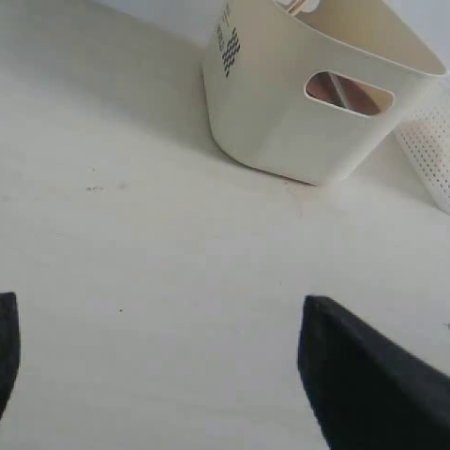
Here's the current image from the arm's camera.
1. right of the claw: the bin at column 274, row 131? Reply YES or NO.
YES
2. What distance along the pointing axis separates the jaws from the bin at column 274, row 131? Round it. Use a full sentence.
Ignoring sideways offset, the bin at column 274, row 131 is ahead of the fingertips along the gripper's axis by 0.31 m.
